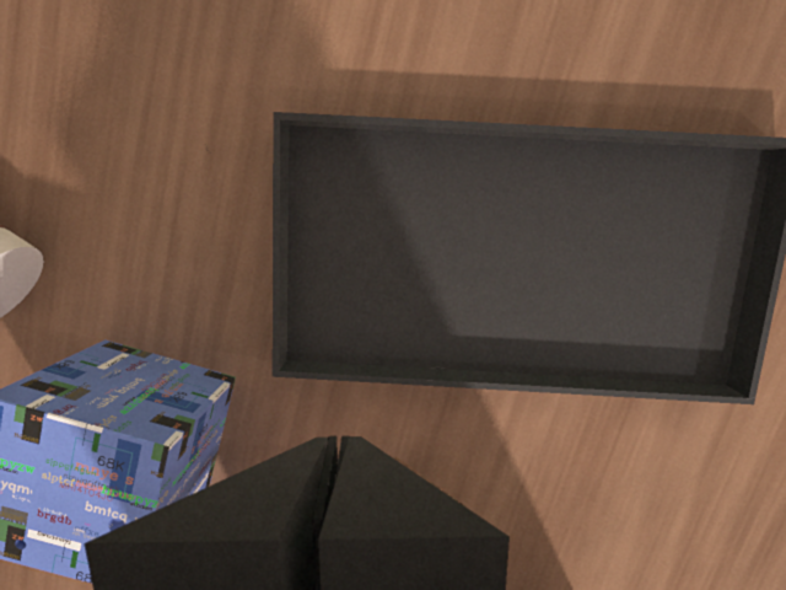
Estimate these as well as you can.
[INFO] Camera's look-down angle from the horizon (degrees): 79
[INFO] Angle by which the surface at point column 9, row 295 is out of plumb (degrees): 0
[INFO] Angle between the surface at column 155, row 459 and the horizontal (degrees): 0
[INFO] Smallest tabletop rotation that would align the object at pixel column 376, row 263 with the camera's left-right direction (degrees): 3
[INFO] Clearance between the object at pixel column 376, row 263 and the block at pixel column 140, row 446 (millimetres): 25
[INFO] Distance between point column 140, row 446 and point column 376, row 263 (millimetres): 123
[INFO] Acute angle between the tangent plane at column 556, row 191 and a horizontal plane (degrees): 0
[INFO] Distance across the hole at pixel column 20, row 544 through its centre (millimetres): 4
